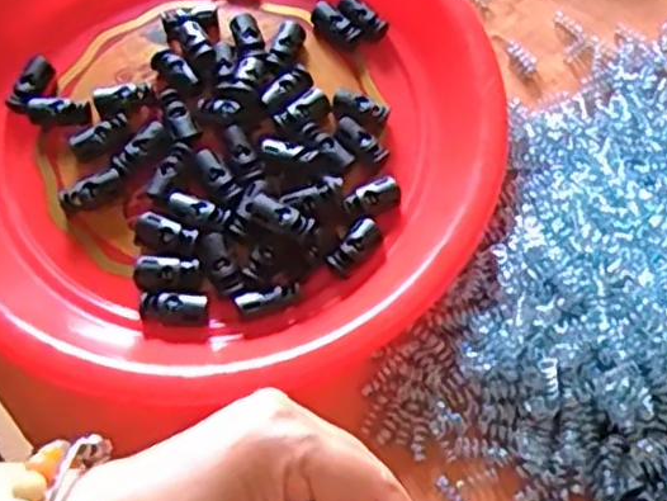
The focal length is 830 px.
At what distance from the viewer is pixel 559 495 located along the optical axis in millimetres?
320

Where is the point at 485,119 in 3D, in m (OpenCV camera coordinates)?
(0.067, -0.058, 0.360)

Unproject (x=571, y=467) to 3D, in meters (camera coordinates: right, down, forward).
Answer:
(0.090, 0.081, 0.320)

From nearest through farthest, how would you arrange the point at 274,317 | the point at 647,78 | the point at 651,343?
1. the point at 651,343
2. the point at 274,317
3. the point at 647,78

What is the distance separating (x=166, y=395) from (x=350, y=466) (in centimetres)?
8.5

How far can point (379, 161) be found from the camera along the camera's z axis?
0.375 m

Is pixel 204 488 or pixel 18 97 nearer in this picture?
pixel 204 488

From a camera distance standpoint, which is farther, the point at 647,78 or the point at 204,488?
the point at 647,78

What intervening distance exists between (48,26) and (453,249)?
0.755 feet

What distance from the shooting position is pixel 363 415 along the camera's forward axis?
33.6cm

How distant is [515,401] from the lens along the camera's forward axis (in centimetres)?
32.9

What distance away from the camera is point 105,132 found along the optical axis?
37.2 cm

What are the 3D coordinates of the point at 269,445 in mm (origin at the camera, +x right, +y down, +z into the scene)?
(-20, 60, 267)

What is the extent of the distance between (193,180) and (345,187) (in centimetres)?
6.7

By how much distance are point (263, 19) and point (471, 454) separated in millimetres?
227

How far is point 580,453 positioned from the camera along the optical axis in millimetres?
319

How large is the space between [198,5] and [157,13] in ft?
0.076

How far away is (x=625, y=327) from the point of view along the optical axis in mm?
318

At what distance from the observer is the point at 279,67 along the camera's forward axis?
388mm

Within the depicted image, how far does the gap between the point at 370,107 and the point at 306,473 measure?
0.179m

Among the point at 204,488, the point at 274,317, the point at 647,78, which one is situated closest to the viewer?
the point at 204,488

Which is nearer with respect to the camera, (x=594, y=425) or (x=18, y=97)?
(x=594, y=425)

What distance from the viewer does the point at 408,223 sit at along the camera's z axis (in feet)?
1.189
